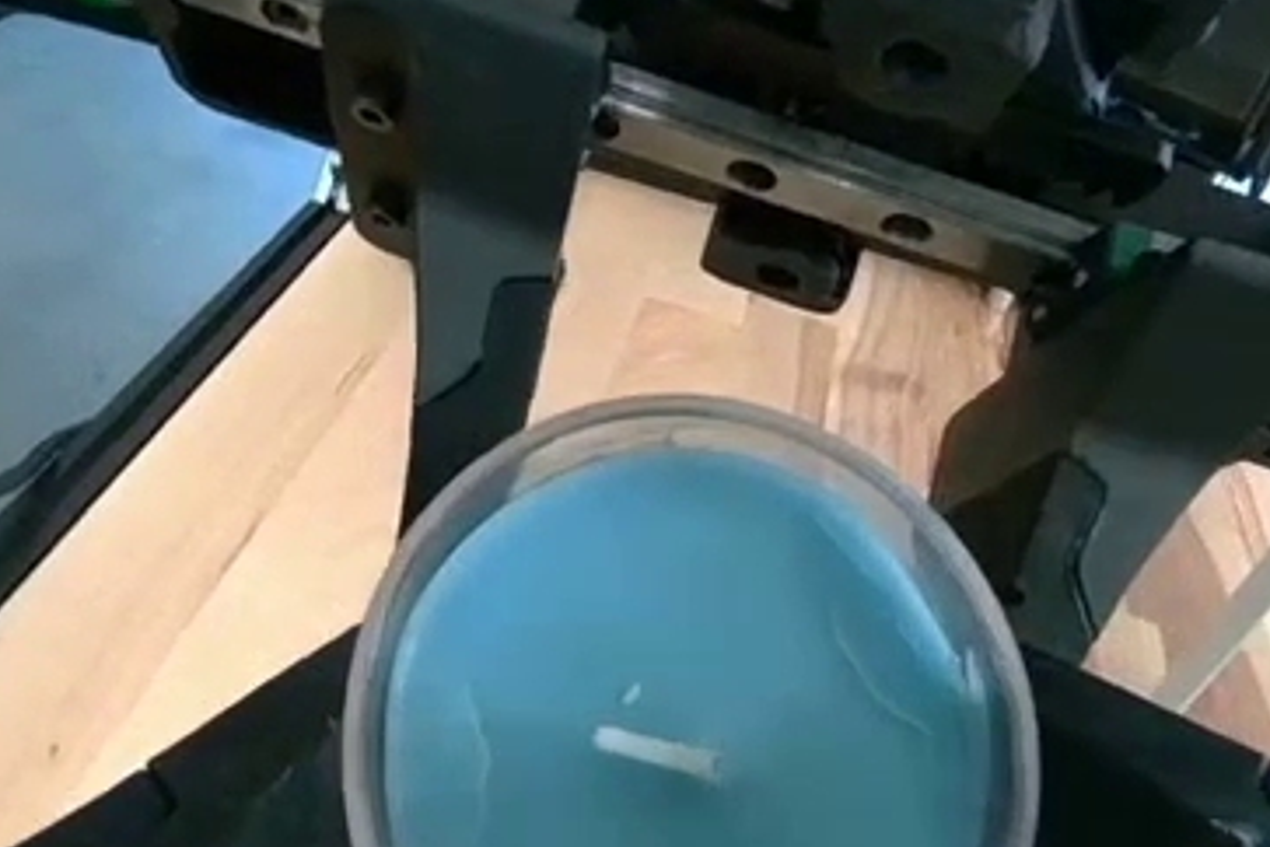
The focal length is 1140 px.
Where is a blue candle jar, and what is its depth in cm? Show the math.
Position in the image: (690, 736)
Edges: (348, 747), (1033, 747)
Apparent span = 1033 − 348 = 685 px
True span ≈ 5.0 cm
Distance = focal length × true span / apparent span = 1140 × 5.0 / 685 = 8.3 cm
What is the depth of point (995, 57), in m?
0.114
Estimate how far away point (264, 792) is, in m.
0.070
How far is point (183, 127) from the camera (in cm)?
234.4
